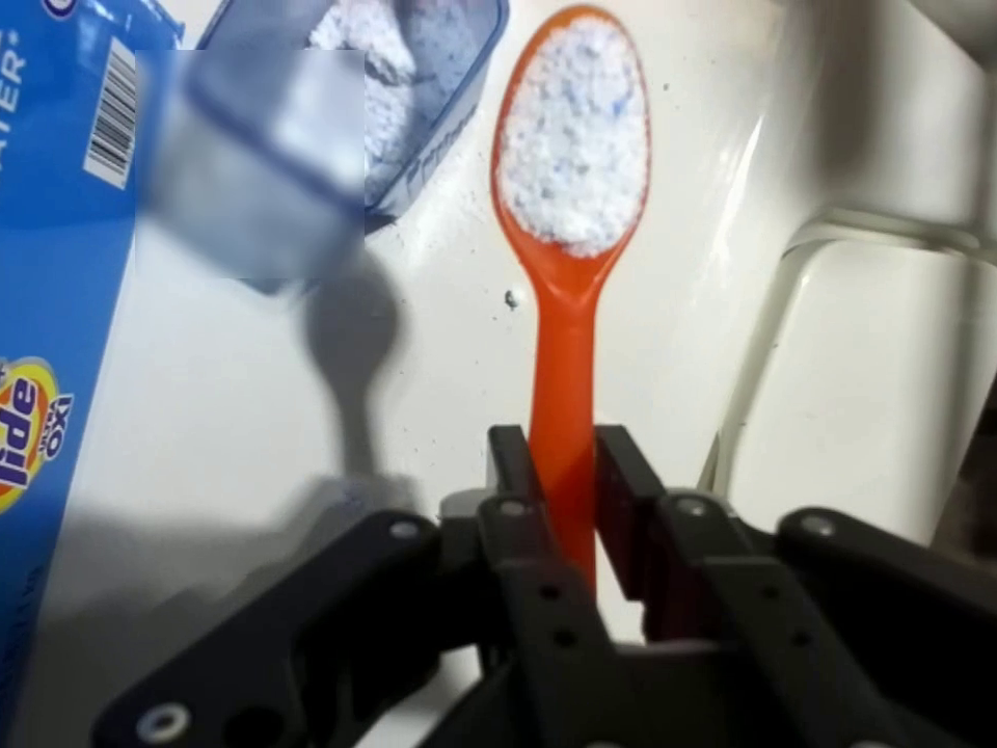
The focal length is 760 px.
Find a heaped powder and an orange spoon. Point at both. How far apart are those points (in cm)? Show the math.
Heaped powder: at (570, 175), depth ≈ 15.3 cm
Orange spoon: at (566, 276), depth ≈ 15.6 cm
Gap across the image ≈ 2.0 cm
Depth gap = 15.6 - 15.3 = 0.3 cm
Straight-line distance = sqrt(gap across the image^2 + depth gap^2) = sqrt(2.0^2 + 0.3^2) = 2.0 cm
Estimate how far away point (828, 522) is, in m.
0.120
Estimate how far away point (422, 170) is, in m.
0.242
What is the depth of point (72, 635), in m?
0.267
